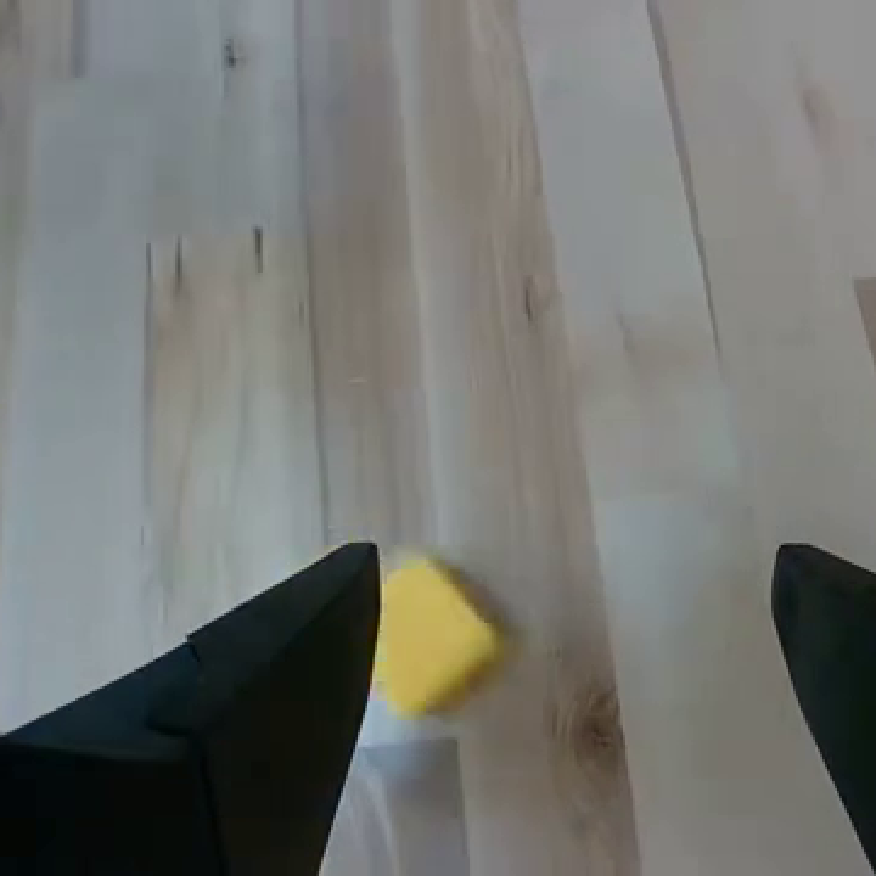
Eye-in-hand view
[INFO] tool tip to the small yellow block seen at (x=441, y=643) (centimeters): 9
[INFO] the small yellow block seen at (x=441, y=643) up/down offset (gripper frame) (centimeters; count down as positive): 5
